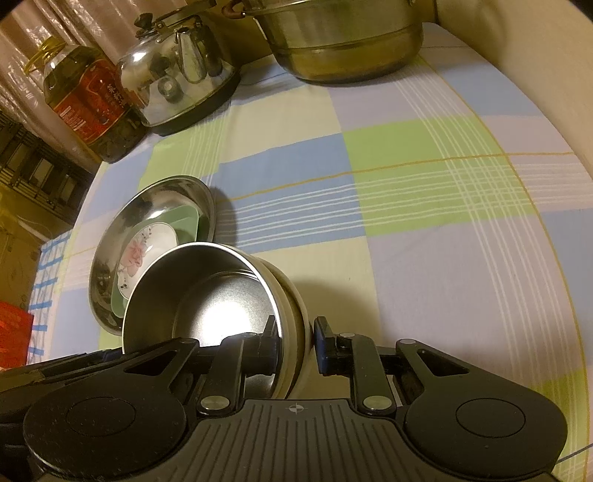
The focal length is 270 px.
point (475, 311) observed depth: 17.7 centimetres
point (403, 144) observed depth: 26.9 centimetres
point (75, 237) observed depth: 43.8 centimetres
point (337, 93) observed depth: 34.8 centimetres
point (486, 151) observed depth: 22.9 centimetres
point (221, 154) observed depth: 36.7 centimetres
